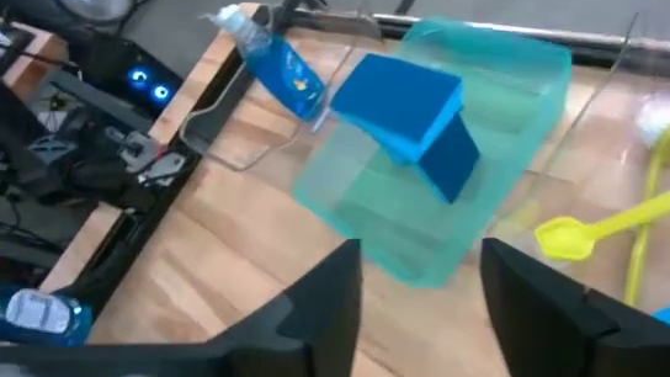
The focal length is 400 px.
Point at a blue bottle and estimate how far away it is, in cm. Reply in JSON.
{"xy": [277, 65], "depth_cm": 48.6}
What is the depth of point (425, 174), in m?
0.361
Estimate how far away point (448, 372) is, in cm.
34.9
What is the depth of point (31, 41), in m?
1.284
